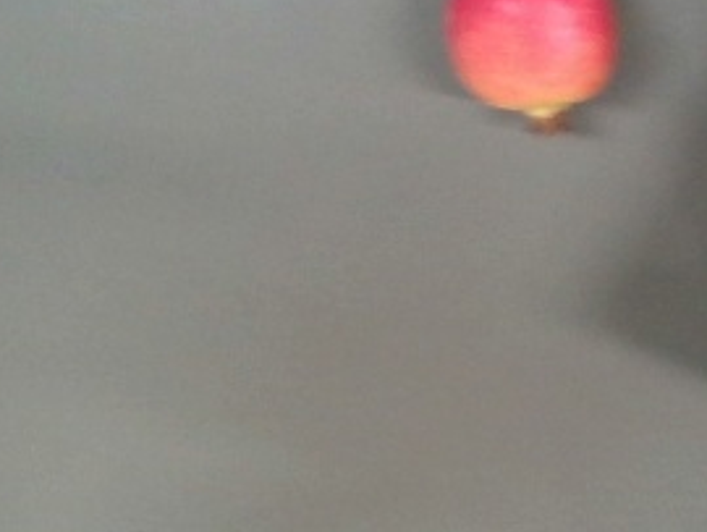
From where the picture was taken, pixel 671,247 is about 500 millimeters away.
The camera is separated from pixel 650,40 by 471 millimeters.
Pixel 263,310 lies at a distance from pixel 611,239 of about 189 millimeters.
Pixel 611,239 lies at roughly 506 millimeters from the camera.
